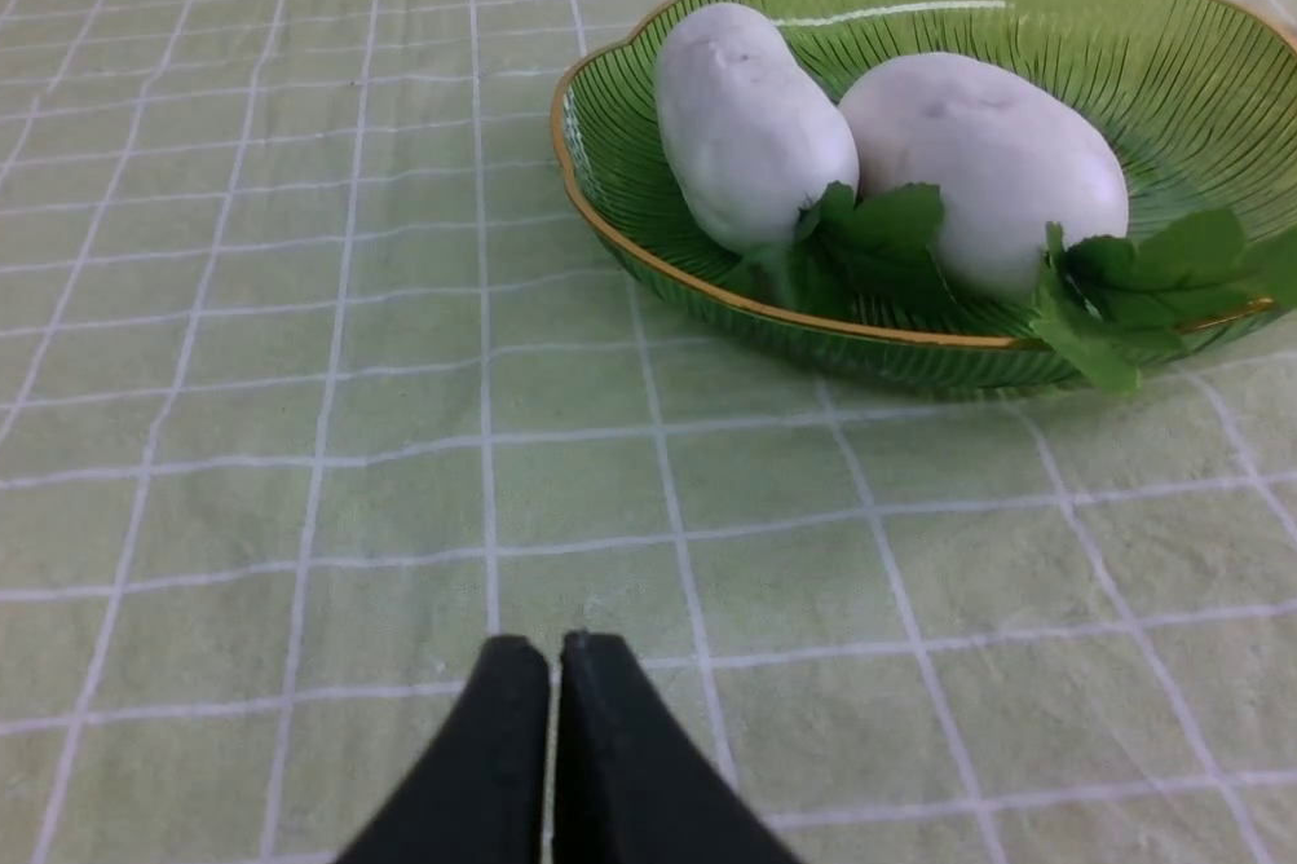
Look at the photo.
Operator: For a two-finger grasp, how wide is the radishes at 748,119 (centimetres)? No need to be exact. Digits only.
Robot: 5
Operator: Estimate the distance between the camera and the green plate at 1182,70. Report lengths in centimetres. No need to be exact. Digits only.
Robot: 40
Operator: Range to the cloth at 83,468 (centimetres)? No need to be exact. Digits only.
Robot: 33
